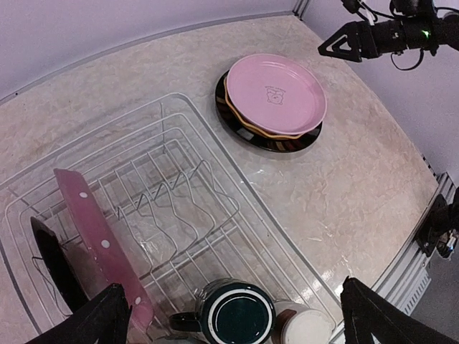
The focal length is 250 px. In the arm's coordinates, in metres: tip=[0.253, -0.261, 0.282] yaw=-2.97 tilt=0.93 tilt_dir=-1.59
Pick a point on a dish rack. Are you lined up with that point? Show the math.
Dish rack: pixel (191, 225)
Going straight down, the gripper lands at: (187, 289)
Offset right in the picture ≈ 0.006 m
Offset up in the picture ≈ 0.096 m
Picture right, in the arm's axes = (cos(yaw), sin(yaw)) = (cos(-2.97), sin(-2.97)) = (-0.985, -0.171)
Picture up, in the arm's axes = (-sin(yaw), cos(yaw)) = (0.171, -0.985)
Move = offset right × picture right + offset up × picture up = 0.006 × (-0.985, -0.171) + 0.096 × (0.171, -0.985) = (0.011, -0.096) m
Target = tip + move = (0.253, -0.261) + (0.011, -0.096) = (0.264, -0.357) m
Length of the move = √(0.011² + (-0.096)²) = 0.097 m
Lined up (within 0.02 m)? 0.097 ≥ 0.02, so no
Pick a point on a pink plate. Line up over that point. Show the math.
Pink plate: pixel (275, 92)
Going straight down, the gripper lands at: (187, 289)
Offset right in the picture ≈ 0.151 m
Offset up in the picture ≈ 0.350 m
Picture right, in the arm's axes = (cos(yaw), sin(yaw)) = (cos(-2.97), sin(-2.97)) = (-0.985, -0.171)
Picture up, in the arm's axes = (-sin(yaw), cos(yaw)) = (0.171, -0.985)
Move = offset right × picture right + offset up × picture up = 0.151 × (-0.985, -0.171) + 0.350 × (0.171, -0.985) = (-0.089, -0.371) m
Target = tip + move = (0.253, -0.261) + (-0.089, -0.371) = (0.164, -0.632) m
Length of the move = √((-0.089)² + (-0.371)²) = 0.382 m
Lined up before moving (within 0.02 m)? 0.382 ≥ 0.02, so no
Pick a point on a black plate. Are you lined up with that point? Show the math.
Black plate: pixel (61, 271)
Going straight down, the gripper lands at: (187, 289)
Offset right in the picture ≈ -0.130 m
Offset up in the picture ≈ 0.005 m
Picture right, in the arm's axes = (cos(yaw), sin(yaw)) = (cos(-2.97), sin(-2.97)) = (-0.985, -0.171)
Picture up, in the arm's axes = (-sin(yaw), cos(yaw)) = (0.171, -0.985)
Move = offset right × picture right + offset up × picture up = -0.130 × (-0.985, -0.171) + 0.005 × (0.171, -0.985) = (0.129, 0.017) m
Target = tip + move = (0.253, -0.261) + (0.129, 0.017) = (0.382, -0.244) m
Length of the move = √(0.129² + 0.017²) = 0.130 m
Lined up (within 0.02 m)? 0.130 ≥ 0.02, so no
